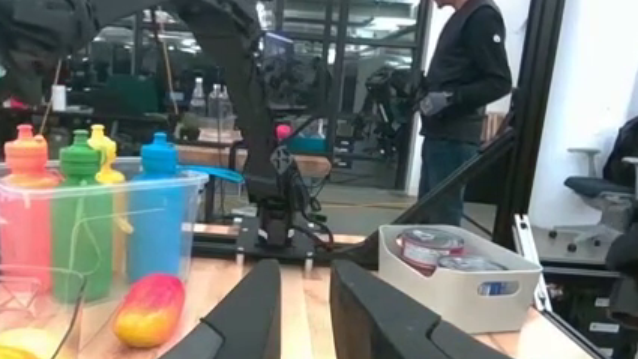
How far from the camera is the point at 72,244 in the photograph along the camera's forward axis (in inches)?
20.43

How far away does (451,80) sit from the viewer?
2197 mm

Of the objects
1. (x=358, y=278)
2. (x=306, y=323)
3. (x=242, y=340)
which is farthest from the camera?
(x=306, y=323)

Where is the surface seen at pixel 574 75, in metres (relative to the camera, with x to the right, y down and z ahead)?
(1.633, -0.664, 3.341)

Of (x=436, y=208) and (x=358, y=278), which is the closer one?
(x=358, y=278)

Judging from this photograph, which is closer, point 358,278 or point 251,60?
point 358,278

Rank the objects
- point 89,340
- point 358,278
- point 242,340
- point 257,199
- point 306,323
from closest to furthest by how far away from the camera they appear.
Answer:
1. point 242,340
2. point 358,278
3. point 89,340
4. point 306,323
5. point 257,199

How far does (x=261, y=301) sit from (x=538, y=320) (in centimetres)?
67.1

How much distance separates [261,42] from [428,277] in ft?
1.22

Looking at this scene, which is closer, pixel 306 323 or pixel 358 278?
pixel 358 278

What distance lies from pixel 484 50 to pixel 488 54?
0.03 m

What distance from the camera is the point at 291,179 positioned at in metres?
0.75

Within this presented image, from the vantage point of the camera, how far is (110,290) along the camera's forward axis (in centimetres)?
56.8

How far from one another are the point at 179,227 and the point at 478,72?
180.6cm

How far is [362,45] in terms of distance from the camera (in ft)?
14.82

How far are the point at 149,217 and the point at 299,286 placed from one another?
244mm

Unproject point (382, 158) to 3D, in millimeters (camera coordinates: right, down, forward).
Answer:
(548, -183, 4444)

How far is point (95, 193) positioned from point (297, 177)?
1.073ft

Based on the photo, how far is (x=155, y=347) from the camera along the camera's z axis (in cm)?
47.9

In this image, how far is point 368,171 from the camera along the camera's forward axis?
4481mm

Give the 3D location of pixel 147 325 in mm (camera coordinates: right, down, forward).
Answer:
(-170, 145, 462)

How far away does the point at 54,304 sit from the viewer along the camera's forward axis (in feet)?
1.75

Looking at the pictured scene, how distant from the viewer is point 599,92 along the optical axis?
11.067 feet
